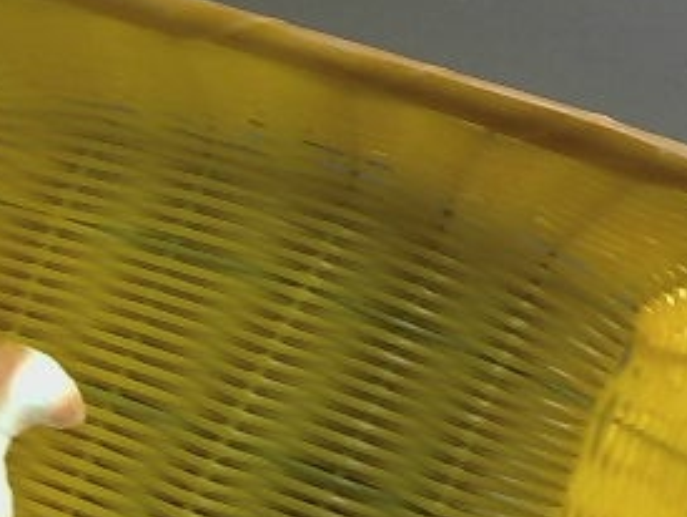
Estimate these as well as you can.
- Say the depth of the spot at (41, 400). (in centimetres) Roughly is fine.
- around 34 cm
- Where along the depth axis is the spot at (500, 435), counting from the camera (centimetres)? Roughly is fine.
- around 35 cm
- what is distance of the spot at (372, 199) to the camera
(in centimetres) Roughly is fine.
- around 35 cm
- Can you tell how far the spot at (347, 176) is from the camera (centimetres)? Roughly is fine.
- around 35 cm
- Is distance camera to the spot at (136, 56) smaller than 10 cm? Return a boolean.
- false
